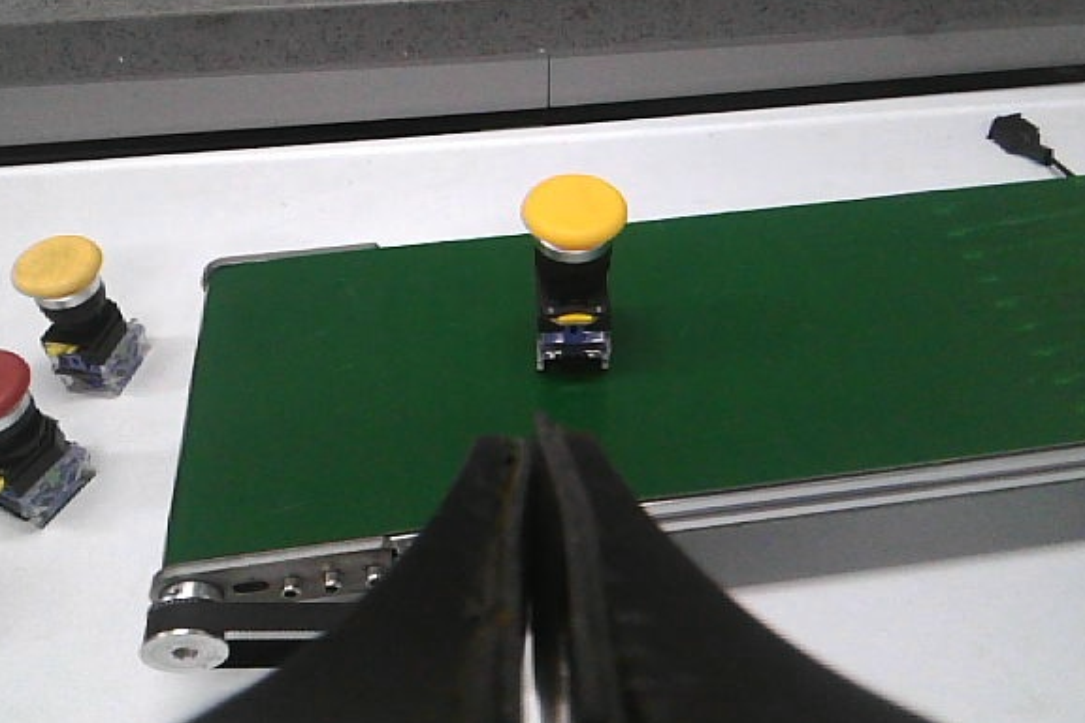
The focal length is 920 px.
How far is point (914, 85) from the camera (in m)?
0.633
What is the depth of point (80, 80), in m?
0.562
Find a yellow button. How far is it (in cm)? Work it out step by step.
Position in the image: (569, 211)
Endpoints: (522, 211), (626, 211)
Apparent size = 626 − 522 = 104 px
Real size ≈ 3.7 cm
Depth = focal length × real size ÷ apparent size = 920 × 3.7 ÷ 104 = 32.7 cm
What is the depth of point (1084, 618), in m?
0.365
